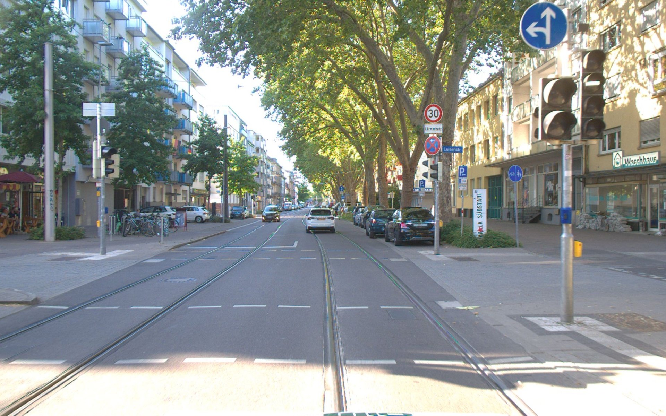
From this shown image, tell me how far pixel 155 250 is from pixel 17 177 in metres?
13.0

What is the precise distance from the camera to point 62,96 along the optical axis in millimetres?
24794

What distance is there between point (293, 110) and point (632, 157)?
119 feet

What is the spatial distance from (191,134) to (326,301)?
56.9 m

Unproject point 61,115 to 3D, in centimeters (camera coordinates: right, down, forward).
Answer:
(-1188, -366, 2407)

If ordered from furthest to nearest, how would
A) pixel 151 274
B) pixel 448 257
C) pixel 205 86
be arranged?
pixel 205 86
pixel 448 257
pixel 151 274

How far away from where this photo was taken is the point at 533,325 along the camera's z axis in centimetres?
710

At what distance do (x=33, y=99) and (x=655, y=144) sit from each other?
2815cm

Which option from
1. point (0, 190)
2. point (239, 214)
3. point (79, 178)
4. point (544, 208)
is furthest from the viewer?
point (239, 214)

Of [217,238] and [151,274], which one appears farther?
[217,238]

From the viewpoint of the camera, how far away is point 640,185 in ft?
111

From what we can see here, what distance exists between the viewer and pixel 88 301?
9.41 meters

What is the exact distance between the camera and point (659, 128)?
26848mm

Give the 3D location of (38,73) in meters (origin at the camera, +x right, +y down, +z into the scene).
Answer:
(-12.71, -5.31, 23.75)

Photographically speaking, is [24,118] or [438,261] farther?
[24,118]

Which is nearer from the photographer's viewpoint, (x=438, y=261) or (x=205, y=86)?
(x=438, y=261)

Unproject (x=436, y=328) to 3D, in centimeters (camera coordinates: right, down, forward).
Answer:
(127, 152, 724)

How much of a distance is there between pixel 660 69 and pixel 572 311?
2335cm

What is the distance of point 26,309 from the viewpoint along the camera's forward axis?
27.6ft

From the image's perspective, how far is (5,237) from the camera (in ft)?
84.5

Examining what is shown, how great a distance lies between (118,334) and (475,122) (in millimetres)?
55009

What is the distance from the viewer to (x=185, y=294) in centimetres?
998

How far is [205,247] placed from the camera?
21580 mm
